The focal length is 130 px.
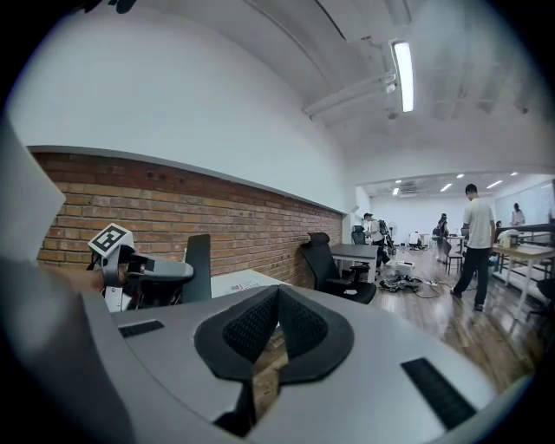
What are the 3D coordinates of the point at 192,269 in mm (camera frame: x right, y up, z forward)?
(-133, -74, 175)

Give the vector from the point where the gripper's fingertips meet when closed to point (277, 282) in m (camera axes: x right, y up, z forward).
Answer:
(0.005, -0.336, 0.689)

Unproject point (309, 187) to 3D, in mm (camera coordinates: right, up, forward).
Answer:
(373, 408, 1533)

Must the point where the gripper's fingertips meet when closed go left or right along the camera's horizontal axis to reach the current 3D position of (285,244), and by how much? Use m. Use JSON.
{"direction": "right", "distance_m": 0.088}

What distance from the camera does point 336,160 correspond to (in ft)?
8.02

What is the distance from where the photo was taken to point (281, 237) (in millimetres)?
1351

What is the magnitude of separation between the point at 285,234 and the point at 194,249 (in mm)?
1211

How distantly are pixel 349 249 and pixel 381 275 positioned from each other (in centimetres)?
146.2

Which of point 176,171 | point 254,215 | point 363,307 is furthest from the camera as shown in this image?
point 254,215

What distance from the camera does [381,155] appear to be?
90.03 inches

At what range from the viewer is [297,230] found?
61.36 inches

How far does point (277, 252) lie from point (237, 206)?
621mm

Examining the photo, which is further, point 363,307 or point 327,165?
point 327,165

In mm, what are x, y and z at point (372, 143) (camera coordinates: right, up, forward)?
(2156, 1788, 2362)

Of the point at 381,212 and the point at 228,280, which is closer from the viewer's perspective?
the point at 228,280

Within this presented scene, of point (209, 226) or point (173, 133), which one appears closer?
point (173, 133)

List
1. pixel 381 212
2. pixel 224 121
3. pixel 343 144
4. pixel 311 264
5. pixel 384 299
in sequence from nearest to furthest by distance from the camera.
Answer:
pixel 224 121 < pixel 311 264 < pixel 384 299 < pixel 343 144 < pixel 381 212

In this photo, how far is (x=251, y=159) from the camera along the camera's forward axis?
926mm

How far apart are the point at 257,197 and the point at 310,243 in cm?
91.0

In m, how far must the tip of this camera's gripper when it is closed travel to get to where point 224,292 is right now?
0.67

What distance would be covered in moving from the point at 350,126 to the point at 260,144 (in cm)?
233.1

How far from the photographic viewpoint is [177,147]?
55.3 centimetres

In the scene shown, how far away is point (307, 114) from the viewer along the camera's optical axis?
1659mm

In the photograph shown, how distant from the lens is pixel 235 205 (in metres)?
0.98

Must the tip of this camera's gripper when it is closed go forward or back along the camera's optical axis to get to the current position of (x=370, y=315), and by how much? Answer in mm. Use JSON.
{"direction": "back", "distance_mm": 51}

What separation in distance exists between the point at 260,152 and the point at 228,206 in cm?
51.2

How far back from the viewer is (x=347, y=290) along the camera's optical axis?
116.0 centimetres
